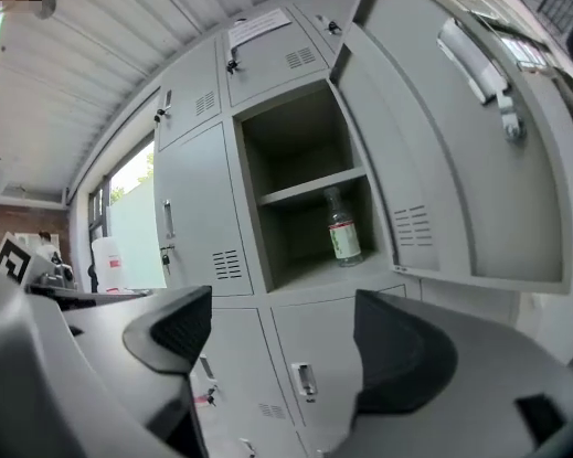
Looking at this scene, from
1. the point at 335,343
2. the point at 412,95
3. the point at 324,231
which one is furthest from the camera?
the point at 324,231

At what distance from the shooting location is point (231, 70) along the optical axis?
31.8 centimetres

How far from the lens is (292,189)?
0.368 meters

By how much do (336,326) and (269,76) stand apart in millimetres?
582

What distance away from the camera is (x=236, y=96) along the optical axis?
1.108ft

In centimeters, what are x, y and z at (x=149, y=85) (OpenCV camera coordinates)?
(-120.7, -122.3, 87.4)

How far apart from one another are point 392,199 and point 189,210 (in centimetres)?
44.4

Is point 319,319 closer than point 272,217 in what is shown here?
Yes

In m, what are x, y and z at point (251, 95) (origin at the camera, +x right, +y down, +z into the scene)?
(-0.086, -0.326, 0.328)

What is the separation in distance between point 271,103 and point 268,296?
43.4cm

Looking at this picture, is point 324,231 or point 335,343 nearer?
point 335,343

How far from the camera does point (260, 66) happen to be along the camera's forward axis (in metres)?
0.318

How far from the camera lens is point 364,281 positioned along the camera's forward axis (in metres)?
0.286

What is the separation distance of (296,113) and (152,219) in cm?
183.2

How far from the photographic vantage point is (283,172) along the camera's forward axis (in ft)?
2.367

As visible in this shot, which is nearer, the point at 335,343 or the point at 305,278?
the point at 335,343

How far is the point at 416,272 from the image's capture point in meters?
0.214

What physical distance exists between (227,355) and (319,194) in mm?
493

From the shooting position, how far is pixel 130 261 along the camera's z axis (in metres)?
1.643

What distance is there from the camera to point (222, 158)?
1.154 ft

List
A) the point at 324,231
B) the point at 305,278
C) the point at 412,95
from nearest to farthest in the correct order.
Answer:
the point at 412,95 → the point at 305,278 → the point at 324,231

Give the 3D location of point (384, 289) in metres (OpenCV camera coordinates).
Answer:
(0.177, 0.113, 0.275)

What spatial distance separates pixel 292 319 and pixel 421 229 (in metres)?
0.282
